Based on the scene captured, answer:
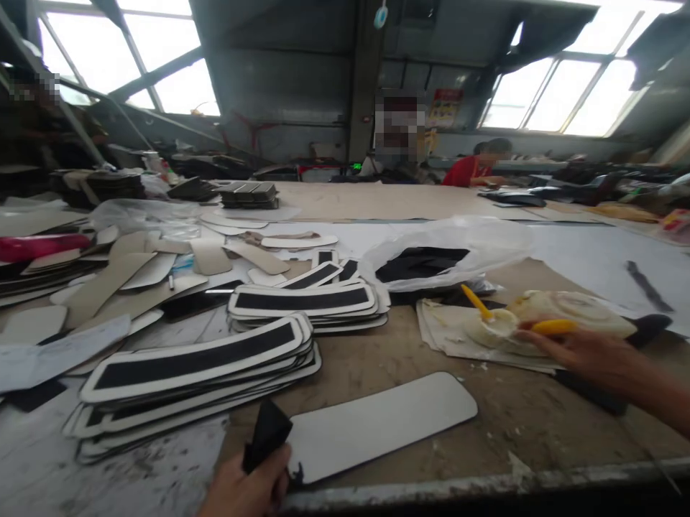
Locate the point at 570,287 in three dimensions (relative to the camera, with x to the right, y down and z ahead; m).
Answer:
(0.613, 0.105, 0.616)

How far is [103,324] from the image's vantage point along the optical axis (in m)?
0.40

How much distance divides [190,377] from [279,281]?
0.992ft

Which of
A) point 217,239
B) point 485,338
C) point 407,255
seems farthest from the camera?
point 217,239

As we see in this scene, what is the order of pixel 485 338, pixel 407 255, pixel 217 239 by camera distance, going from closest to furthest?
pixel 485 338
pixel 407 255
pixel 217 239

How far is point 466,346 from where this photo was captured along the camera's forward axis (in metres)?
0.40

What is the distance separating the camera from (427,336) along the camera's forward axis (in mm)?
419

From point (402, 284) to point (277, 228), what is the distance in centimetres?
62.0

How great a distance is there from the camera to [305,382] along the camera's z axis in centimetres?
33.1

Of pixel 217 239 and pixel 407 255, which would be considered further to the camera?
pixel 217 239

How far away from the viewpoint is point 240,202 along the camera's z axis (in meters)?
1.03

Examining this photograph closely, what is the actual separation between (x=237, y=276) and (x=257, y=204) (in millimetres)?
641

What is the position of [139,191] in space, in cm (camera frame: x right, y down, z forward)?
(-92.3, -40.1, 101.1)

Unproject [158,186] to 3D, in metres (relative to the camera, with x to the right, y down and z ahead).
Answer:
(-0.906, -0.463, 1.095)

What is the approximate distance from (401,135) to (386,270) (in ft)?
14.54

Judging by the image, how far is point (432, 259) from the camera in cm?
62.0

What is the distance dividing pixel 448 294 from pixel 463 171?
186.2 cm

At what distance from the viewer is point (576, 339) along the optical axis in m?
0.23

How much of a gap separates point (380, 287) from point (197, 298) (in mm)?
400

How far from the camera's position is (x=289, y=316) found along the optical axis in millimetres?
363

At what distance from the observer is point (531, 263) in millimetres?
727
